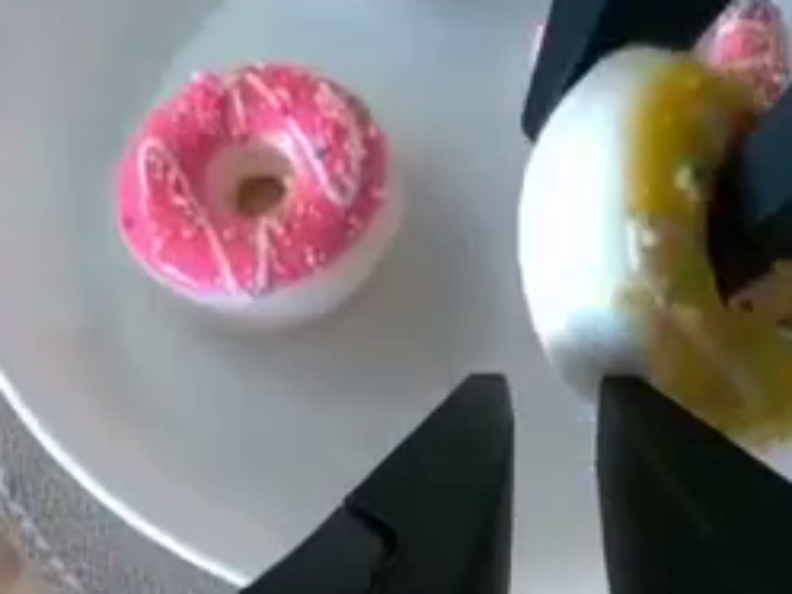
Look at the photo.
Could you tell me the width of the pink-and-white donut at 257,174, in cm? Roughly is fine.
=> about 5 centimetres
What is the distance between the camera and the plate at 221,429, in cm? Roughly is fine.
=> about 17 centimetres
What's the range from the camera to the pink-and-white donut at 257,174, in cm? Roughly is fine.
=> about 19 centimetres
